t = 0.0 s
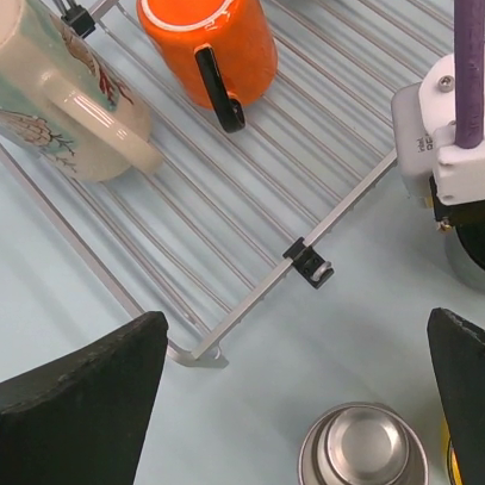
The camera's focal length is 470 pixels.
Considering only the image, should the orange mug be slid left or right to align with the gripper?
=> right
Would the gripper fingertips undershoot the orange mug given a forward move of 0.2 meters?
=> Yes
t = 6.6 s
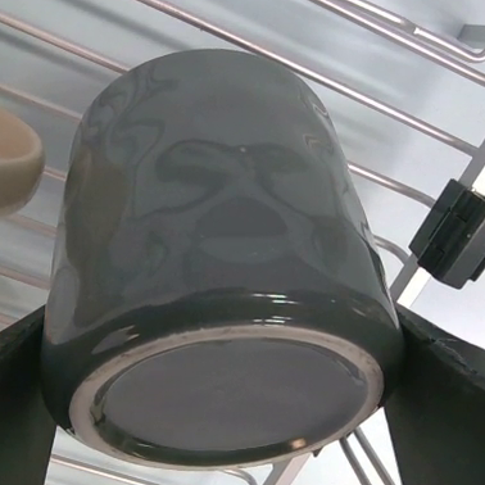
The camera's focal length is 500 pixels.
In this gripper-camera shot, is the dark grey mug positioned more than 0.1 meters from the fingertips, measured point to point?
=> No
